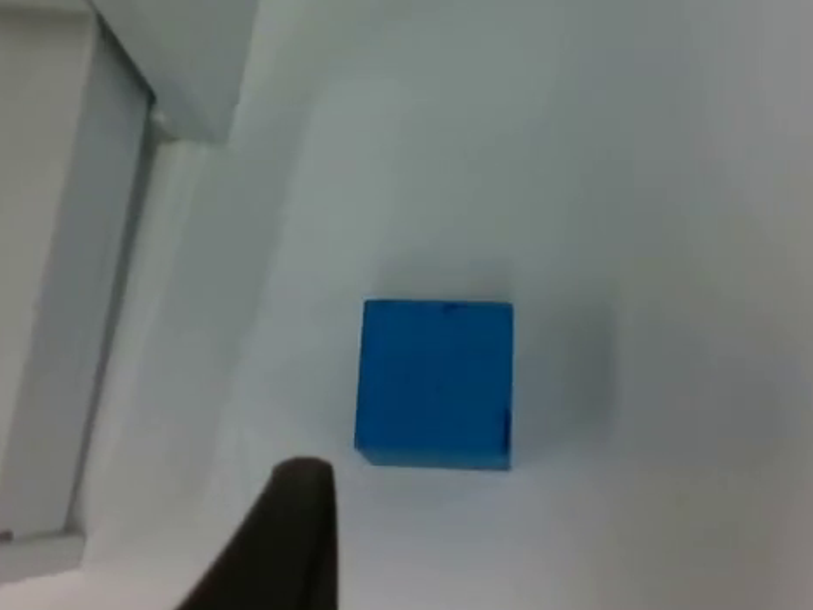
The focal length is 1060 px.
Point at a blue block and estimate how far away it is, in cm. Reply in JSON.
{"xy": [436, 381], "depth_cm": 34.2}
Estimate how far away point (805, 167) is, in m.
0.407
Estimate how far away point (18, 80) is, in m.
0.412
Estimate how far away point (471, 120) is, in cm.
43.1
